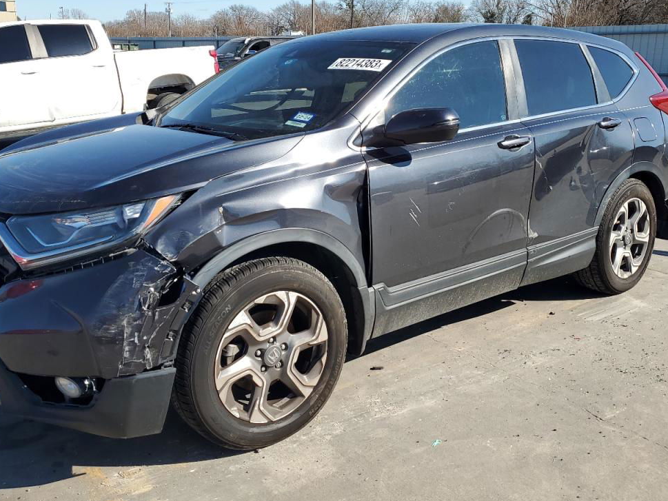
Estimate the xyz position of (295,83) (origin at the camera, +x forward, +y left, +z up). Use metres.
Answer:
(3.73, 0.21, 0.90)

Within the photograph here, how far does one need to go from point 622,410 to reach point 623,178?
1775 millimetres

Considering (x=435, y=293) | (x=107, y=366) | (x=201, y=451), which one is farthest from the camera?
(x=435, y=293)

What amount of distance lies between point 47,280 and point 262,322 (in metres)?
0.89

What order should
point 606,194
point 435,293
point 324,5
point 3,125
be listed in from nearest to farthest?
point 435,293 → point 606,194 → point 3,125 → point 324,5

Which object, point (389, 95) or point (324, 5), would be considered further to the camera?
point (324, 5)

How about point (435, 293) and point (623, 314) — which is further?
point (623, 314)

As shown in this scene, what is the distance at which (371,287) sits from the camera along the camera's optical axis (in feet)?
10.9

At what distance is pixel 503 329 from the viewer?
4.36 meters

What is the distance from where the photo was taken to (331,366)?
3192 mm

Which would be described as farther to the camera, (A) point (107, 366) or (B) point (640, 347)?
(B) point (640, 347)

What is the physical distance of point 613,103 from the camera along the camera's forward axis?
4572mm

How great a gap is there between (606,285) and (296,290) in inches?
106

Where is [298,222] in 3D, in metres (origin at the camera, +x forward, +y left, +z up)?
(2.98, 0.15, 0.12)

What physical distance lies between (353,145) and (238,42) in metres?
23.6

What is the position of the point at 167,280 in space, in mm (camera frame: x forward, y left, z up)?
(2639, 628, -111)

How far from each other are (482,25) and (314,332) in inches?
84.3

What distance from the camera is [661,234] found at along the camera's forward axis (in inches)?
207

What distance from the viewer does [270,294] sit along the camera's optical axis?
2.92 metres

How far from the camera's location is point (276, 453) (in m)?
3.08

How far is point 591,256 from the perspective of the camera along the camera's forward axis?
4.58m

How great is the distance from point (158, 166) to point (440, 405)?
1.76 metres

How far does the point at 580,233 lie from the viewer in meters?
4.40
